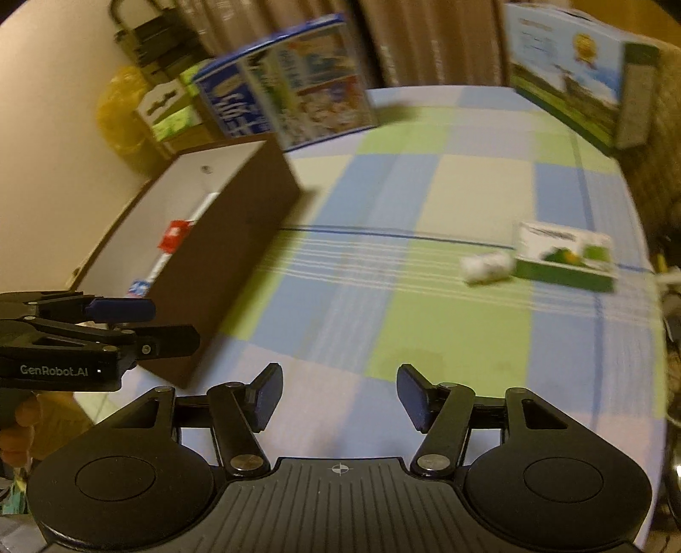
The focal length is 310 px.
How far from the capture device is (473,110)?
480 mm

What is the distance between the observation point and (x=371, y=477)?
54mm

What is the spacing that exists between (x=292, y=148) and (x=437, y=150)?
278 millimetres

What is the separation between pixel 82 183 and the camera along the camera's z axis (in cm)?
119.0

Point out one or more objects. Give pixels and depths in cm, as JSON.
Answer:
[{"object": "small white bottle", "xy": [487, 265], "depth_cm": 28.8}, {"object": "green-white carton", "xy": [566, 255], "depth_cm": 25.5}]

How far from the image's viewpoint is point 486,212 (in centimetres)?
35.2

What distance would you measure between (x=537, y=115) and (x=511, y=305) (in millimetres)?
414

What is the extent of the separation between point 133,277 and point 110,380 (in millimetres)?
463

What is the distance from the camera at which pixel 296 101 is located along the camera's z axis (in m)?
0.479

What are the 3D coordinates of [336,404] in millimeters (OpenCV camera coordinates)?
(-1, 104, 285)

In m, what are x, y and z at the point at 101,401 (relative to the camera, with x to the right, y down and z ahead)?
(-0.375, 0.173, 0.376)

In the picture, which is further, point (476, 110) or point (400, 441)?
point (476, 110)

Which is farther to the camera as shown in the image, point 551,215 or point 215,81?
point 215,81

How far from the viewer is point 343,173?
0.480 metres

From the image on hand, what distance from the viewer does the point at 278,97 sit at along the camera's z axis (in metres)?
0.471

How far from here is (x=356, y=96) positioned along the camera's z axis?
0.474 m

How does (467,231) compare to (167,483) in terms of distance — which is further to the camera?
(467,231)

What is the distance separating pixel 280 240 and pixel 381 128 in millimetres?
291
